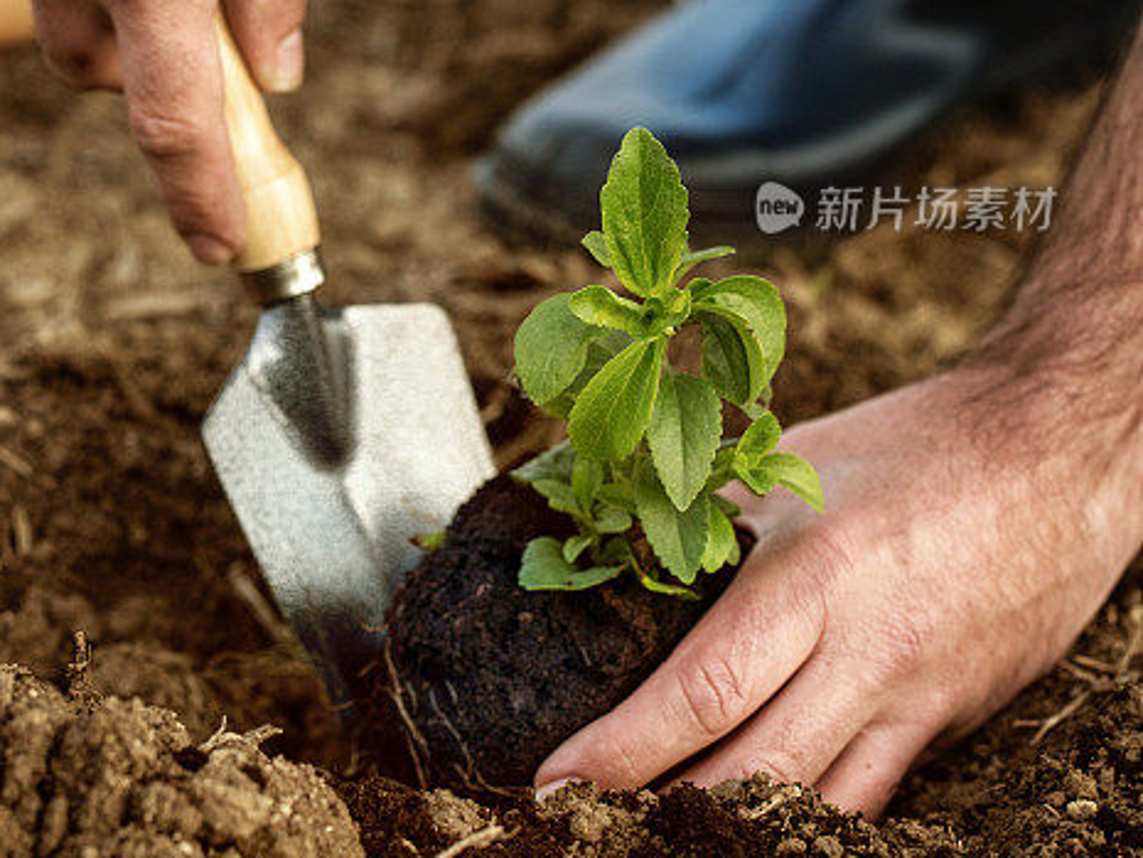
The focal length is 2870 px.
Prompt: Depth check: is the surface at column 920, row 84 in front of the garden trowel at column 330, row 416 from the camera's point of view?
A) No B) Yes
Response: A)

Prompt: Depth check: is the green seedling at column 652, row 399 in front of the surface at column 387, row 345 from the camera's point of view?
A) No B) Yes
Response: B)

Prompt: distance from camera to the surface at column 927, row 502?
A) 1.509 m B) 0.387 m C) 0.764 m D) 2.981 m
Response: C)

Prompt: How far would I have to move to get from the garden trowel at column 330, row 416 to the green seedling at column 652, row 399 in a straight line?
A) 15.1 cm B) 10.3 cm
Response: A)

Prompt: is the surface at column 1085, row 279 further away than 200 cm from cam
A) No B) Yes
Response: A)

